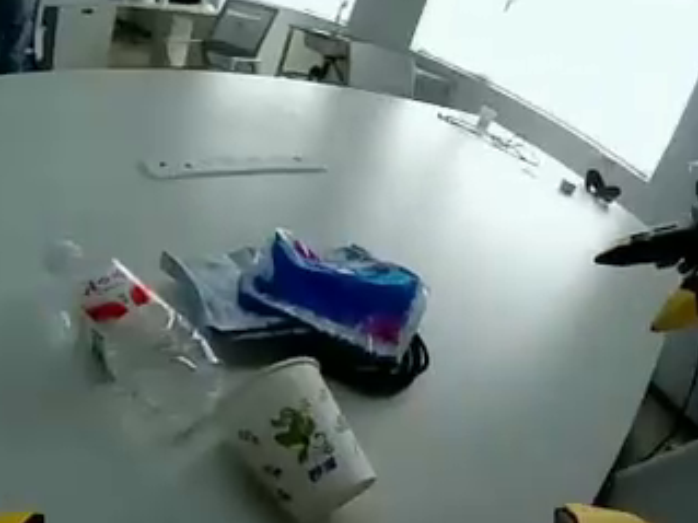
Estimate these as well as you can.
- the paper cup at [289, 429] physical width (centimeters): 6.1
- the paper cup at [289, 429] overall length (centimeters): 8.6
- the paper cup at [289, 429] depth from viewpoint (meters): 0.244
